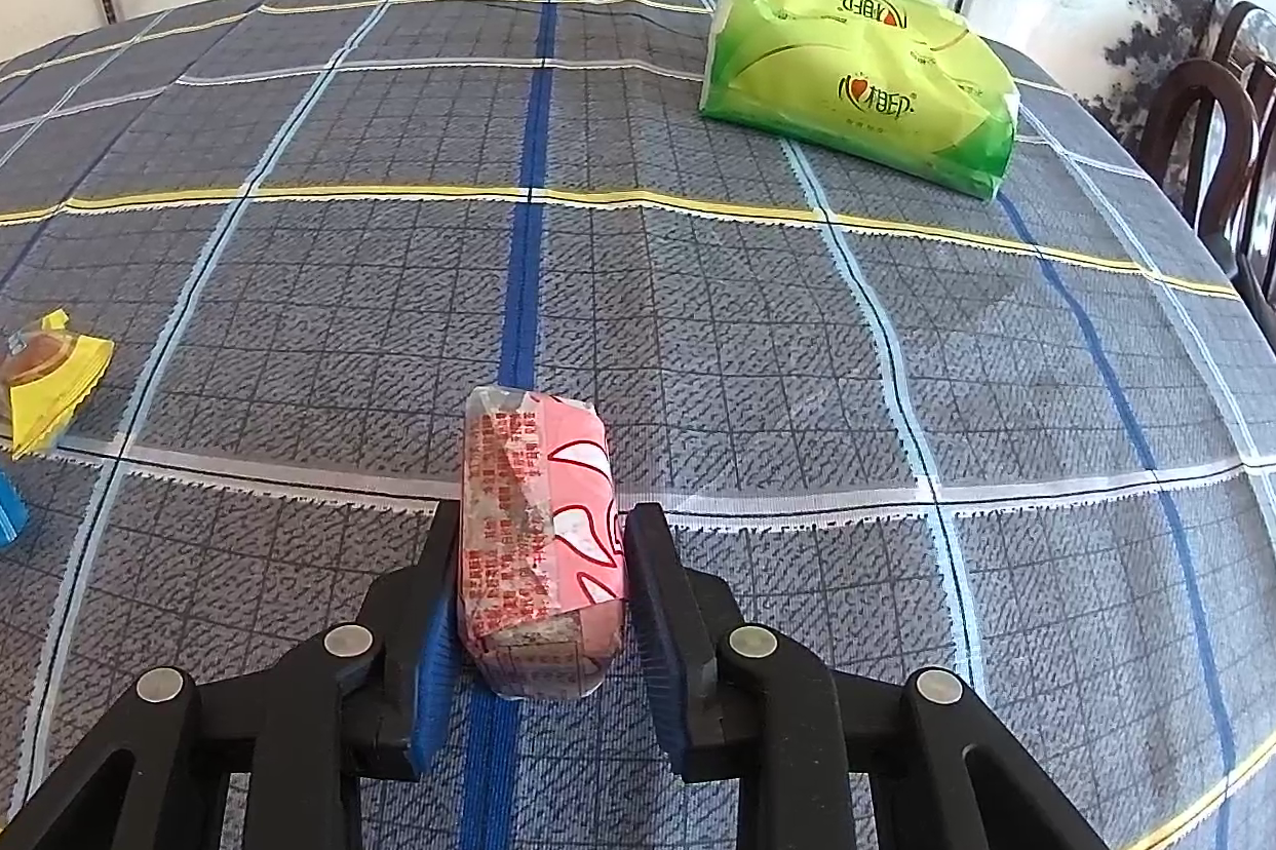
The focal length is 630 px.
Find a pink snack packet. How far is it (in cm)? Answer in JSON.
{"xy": [539, 578], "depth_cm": 9.2}
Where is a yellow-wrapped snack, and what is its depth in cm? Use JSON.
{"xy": [48, 370], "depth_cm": 12.9}
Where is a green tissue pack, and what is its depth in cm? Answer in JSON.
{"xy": [841, 59], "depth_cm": 20.1}
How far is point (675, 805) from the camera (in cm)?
9.2
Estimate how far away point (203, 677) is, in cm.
10.5
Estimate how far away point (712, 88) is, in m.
0.230
